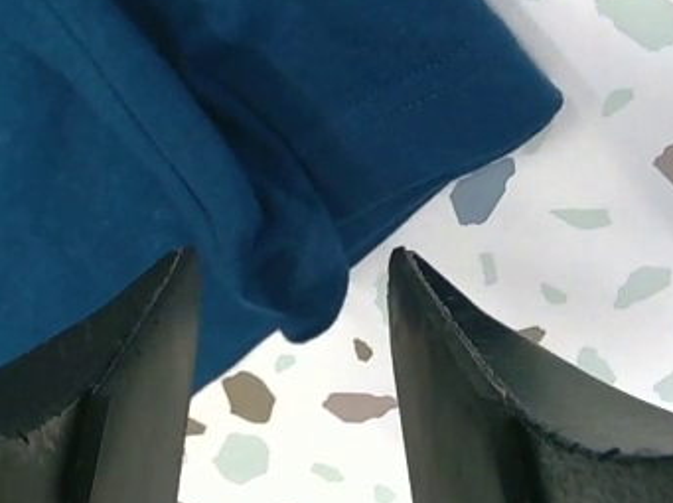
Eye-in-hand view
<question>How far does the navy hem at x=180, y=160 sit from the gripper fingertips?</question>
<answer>2.1 inches</answer>
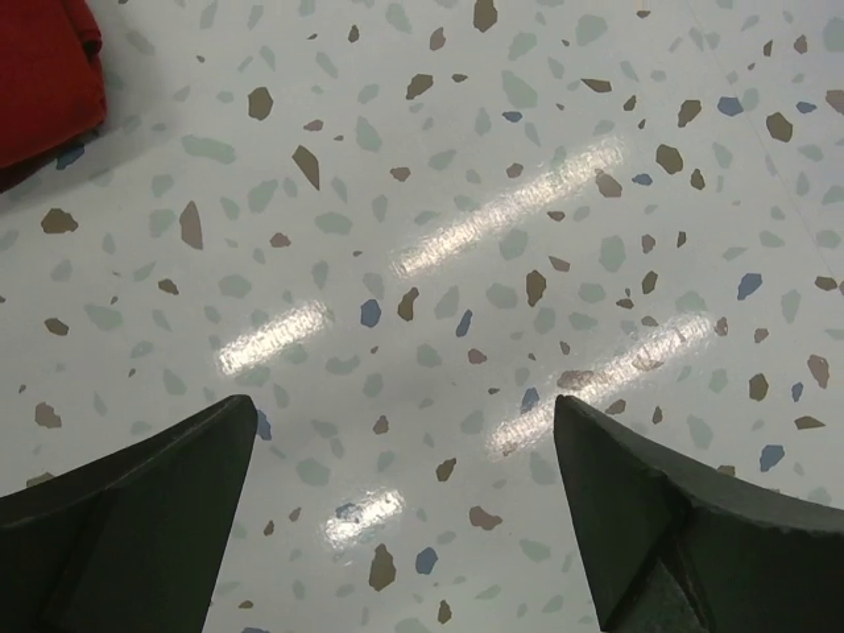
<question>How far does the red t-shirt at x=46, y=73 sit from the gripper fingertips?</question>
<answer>9.1 inches</answer>
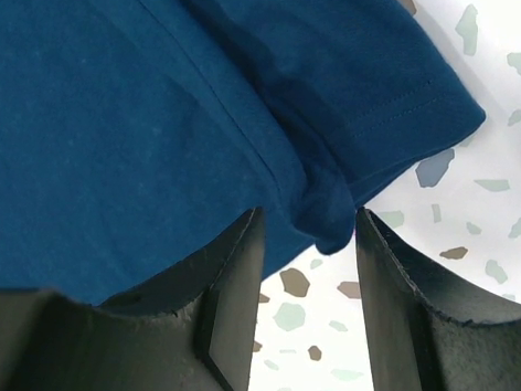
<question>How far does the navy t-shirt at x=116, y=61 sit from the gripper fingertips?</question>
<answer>4.3 inches</answer>
